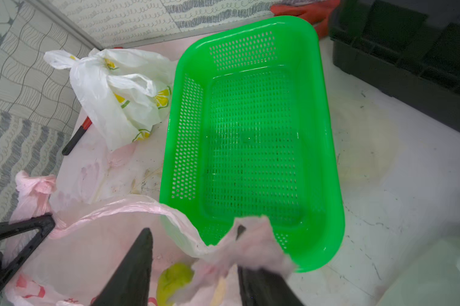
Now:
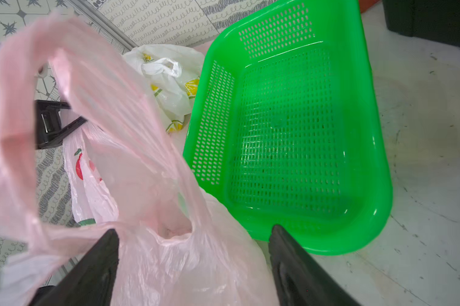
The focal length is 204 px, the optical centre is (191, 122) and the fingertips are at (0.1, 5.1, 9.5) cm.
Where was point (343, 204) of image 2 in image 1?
[301, 214]
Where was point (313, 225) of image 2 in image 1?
[279, 234]
